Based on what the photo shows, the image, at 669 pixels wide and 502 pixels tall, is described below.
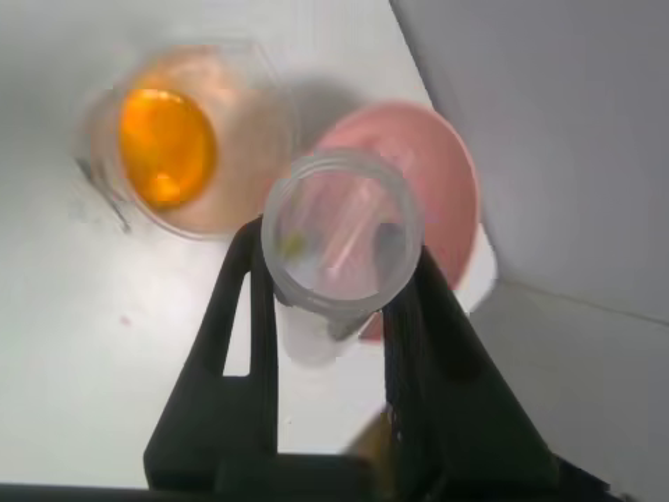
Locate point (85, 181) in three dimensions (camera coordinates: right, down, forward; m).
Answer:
(-0.142, -0.040, 0.245)

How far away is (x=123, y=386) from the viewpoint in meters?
0.277

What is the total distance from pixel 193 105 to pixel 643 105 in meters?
0.262

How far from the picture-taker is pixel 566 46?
28.0 cm

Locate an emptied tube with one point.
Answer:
(336, 239)

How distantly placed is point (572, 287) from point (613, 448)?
241mm

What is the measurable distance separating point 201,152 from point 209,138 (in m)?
0.010

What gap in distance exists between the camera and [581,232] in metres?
0.371

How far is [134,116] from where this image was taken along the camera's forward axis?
9.94 inches

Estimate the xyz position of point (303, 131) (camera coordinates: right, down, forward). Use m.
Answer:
(-0.023, -0.084, 0.321)

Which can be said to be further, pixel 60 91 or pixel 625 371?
pixel 625 371

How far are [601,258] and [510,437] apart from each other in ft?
1.164

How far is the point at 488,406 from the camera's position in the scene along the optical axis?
7.6cm

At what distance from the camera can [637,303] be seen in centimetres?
38.3

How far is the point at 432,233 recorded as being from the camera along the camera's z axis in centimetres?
33.6

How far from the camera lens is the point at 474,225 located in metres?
0.318

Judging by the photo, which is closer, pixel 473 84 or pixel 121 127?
pixel 121 127

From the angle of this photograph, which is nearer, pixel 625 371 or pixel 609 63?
pixel 609 63
